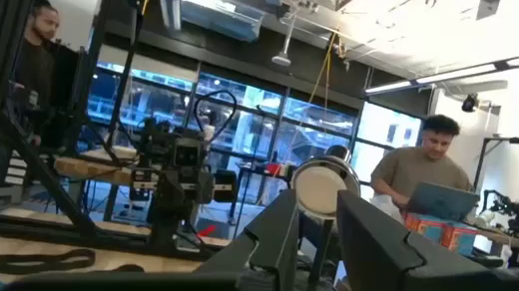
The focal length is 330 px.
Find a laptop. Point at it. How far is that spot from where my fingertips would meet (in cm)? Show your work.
Where the fingertips would meet: at (325, 207), depth: about 10.9 cm
Laptop: at (445, 202), depth: about 165.0 cm
Ahead = object depth - fingertip depth = 165.0 - 10.9 = 154.1 cm
Right of the fingertips: about 76.3 cm
Down from the fingertips: about 24.0 cm
Straight-line distance = sqrt(ahead^2 + right^2 + down^2) = sqrt(154.1^2 + 76.3^2 + 24.0^2) = 173.6 cm
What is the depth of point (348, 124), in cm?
513.0
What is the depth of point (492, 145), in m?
4.392
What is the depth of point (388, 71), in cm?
505.3
